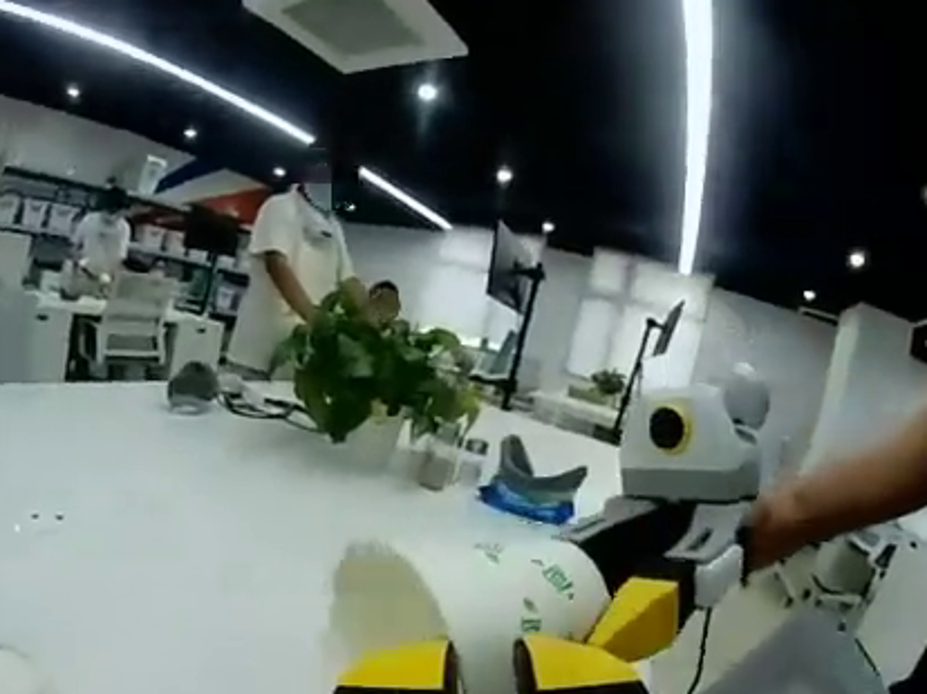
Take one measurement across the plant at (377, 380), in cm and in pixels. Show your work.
Real size: about 20.4 cm
Edges: (360, 427), (400, 320)
Size in the image = sqrt((400 - 360)^2 + (427 - 320)^2) = 114 px
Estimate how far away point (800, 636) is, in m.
0.272
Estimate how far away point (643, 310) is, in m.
5.604
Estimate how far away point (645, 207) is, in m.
4.448
